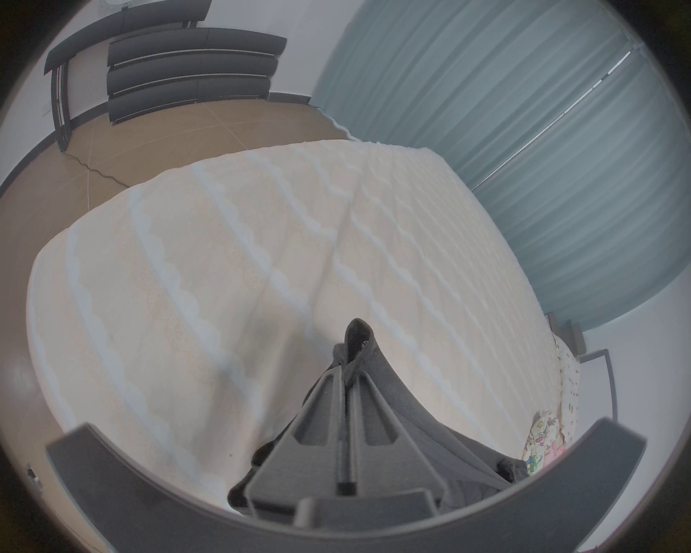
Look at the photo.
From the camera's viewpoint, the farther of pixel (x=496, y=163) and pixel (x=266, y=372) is pixel (x=496, y=163).
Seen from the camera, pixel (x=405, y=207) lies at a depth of 35.3 centimeters.
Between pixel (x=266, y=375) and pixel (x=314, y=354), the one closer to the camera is pixel (x=266, y=375).
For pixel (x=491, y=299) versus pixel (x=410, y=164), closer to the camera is pixel (x=491, y=299).
